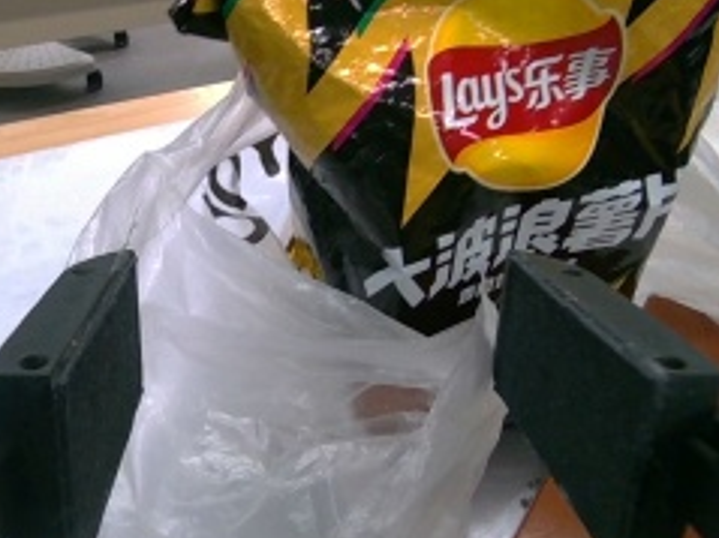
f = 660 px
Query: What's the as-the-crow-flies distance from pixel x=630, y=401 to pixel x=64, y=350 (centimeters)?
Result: 6.3
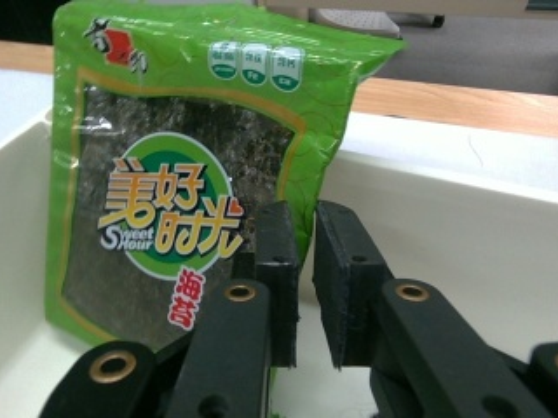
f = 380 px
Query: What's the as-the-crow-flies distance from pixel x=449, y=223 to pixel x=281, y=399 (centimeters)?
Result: 9.3
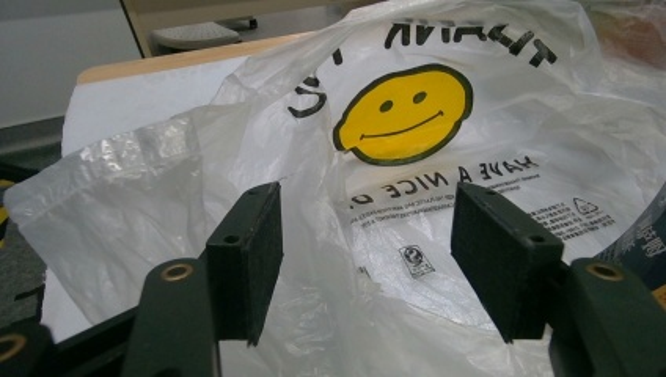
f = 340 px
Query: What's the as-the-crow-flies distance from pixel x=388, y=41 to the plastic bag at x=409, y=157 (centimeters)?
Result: 9.8
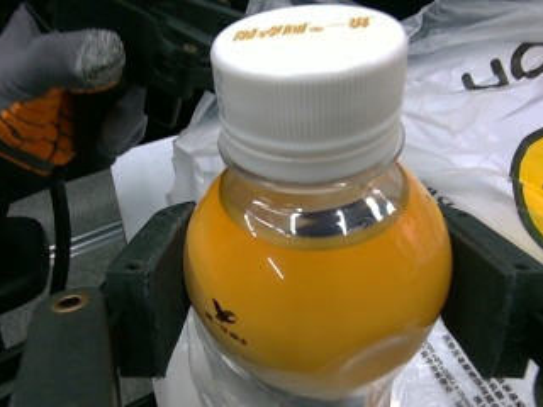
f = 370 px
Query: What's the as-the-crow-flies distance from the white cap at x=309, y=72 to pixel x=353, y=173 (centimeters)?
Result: 1.9
